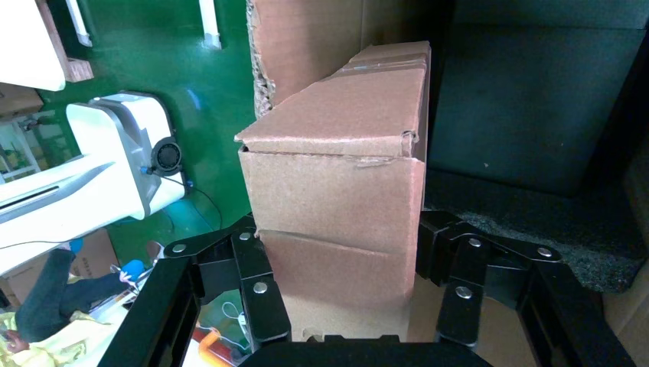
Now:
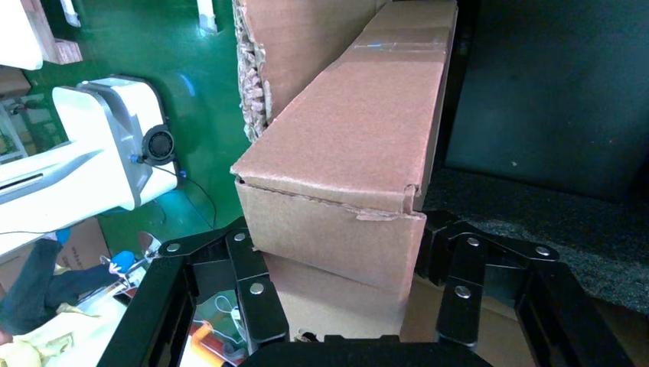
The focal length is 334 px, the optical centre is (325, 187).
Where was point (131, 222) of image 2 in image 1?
[140, 231]
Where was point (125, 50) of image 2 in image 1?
[134, 67]
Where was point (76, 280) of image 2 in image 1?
[89, 289]
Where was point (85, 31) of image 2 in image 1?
[96, 50]
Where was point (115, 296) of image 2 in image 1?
[124, 304]
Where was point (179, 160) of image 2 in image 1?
[186, 170]
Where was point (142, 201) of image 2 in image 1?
[151, 210]
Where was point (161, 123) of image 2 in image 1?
[169, 135]
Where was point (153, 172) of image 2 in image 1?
[162, 182]
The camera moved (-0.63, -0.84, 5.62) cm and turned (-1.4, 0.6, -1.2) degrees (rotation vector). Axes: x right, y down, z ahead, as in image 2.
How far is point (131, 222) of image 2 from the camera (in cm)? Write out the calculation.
Same point in image 1: (140, 231)
Lens distortion: small
With the camera's turn undone = (140, 231) rotated by (1.4, -0.6, 1.2) degrees = (135, 219)
Disparity in x = 135 - 131 = 4 px, too small to triangulate
Depth by eye ≈ 251.5 cm
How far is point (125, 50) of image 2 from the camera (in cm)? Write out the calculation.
Same point in image 1: (134, 67)
Lens distortion: small
With the camera's turn undone = (134, 67) rotated by (1.4, -0.6, 1.2) degrees = (130, 53)
Disparity in x = 130 - 125 = 5 px, too small to triangulate
Depth by eye ≈ 167.0 cm
